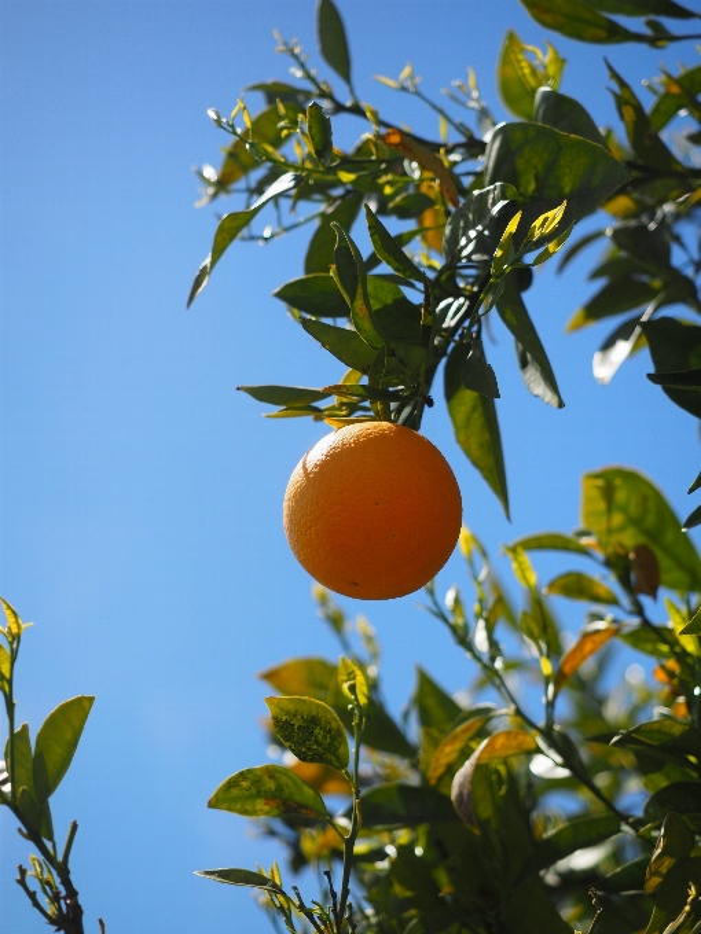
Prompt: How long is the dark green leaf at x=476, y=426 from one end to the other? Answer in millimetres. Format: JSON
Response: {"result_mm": 85}

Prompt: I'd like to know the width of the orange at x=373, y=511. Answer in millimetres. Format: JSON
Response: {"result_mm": 73}

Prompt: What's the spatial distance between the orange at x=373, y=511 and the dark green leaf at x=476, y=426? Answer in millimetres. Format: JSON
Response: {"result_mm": 139}

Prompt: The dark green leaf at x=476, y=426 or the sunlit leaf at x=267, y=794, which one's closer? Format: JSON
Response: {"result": "sunlit leaf"}

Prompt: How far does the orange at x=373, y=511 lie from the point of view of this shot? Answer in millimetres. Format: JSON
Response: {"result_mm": 570}

